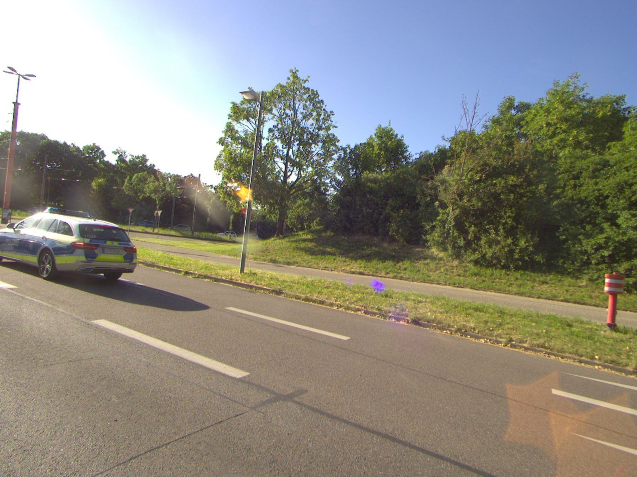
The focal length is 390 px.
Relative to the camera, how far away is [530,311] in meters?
10.5

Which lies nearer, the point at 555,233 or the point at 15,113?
the point at 555,233

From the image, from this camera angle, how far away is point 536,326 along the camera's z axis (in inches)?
361

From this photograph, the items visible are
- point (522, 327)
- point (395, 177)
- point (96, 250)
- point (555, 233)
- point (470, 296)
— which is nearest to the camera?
point (96, 250)

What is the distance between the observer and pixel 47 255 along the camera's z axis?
28.5 ft

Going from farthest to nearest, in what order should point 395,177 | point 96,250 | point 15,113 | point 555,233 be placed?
point 15,113, point 395,177, point 555,233, point 96,250

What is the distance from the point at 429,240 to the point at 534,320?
1131 cm

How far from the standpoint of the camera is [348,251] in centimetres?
2168

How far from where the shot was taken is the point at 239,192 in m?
25.5

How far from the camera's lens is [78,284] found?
879cm

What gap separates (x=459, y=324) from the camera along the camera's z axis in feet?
29.7

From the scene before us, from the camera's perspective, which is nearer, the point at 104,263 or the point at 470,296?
the point at 104,263

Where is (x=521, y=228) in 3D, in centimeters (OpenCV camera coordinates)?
(871, -39, 1748)

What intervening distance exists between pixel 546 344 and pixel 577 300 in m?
7.21

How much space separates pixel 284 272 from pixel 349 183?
9.44 metres

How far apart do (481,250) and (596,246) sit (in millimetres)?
4140

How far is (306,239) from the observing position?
83.8ft

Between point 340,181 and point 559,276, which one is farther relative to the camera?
point 340,181

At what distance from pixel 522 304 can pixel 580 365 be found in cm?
540

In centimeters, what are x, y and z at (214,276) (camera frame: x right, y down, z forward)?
(-352, 123, 1306)

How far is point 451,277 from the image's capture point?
54.4ft

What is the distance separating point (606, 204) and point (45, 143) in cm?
7904

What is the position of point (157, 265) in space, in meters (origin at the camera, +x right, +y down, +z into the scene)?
(-6.01, 0.97, 14.28)
